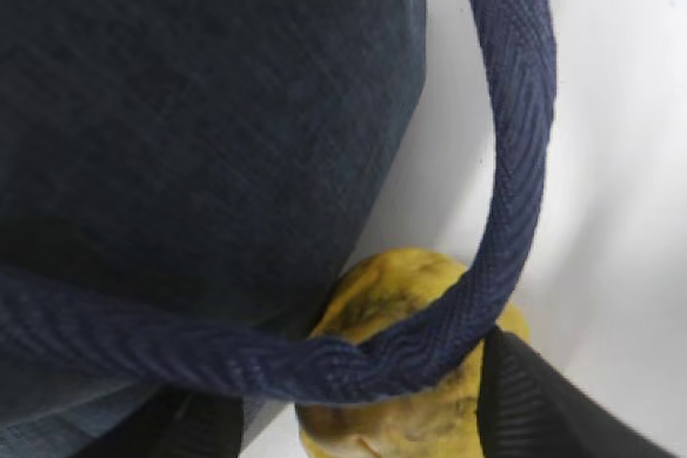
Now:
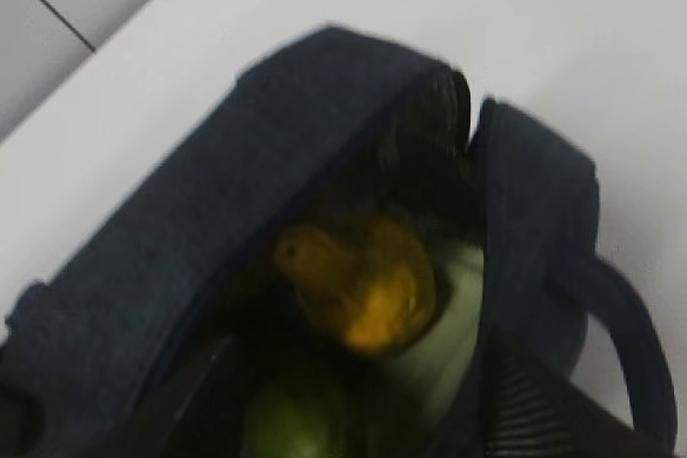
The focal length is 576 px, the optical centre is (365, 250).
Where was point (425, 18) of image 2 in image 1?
out of view
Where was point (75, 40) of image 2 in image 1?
out of view
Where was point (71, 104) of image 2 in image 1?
out of view
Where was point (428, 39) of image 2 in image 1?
out of view
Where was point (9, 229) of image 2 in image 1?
out of view
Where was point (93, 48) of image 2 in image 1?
out of view
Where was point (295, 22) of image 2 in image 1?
out of view
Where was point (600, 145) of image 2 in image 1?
out of view
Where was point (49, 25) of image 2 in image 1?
out of view
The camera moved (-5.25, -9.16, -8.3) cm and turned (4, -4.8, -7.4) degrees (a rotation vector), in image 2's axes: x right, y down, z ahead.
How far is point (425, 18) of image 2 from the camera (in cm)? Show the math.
In image 1: out of view, so can't triangulate
Depth by eye ≈ 51.0 cm
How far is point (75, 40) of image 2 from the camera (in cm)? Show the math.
In image 1: out of view, so can't triangulate
Depth by eye ≈ 68.7 cm
